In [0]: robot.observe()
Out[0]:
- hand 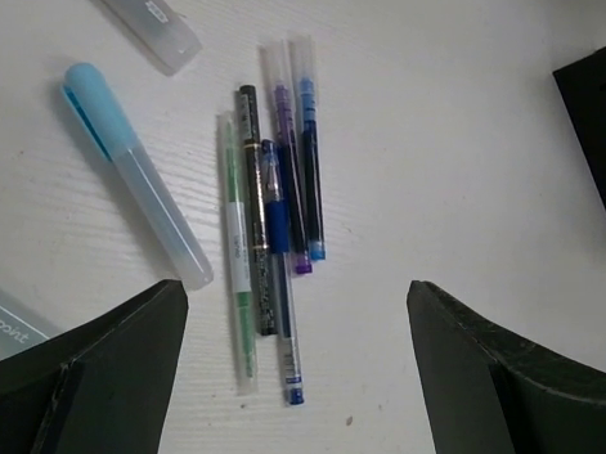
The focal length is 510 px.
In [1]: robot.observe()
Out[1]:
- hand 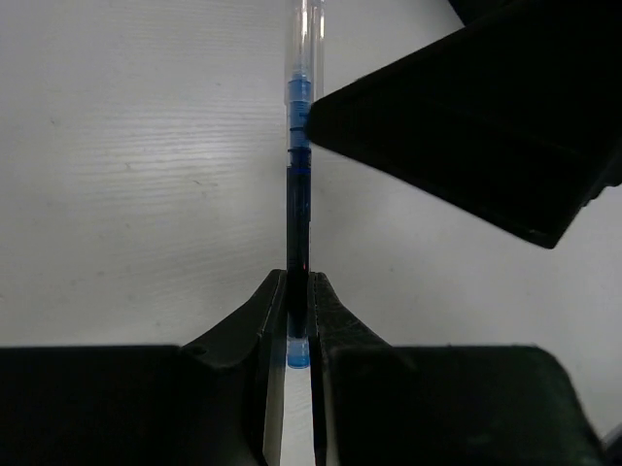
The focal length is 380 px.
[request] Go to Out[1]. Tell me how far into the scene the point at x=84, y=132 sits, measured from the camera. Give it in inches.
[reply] 8 inches
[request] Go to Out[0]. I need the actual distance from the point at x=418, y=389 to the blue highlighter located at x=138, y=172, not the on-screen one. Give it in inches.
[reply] 9 inches
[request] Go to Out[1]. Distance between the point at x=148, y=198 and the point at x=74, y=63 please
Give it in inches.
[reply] 3 inches
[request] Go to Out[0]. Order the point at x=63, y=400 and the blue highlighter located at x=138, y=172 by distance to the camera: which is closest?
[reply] the point at x=63, y=400
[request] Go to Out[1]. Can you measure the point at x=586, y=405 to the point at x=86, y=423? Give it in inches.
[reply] 20 inches
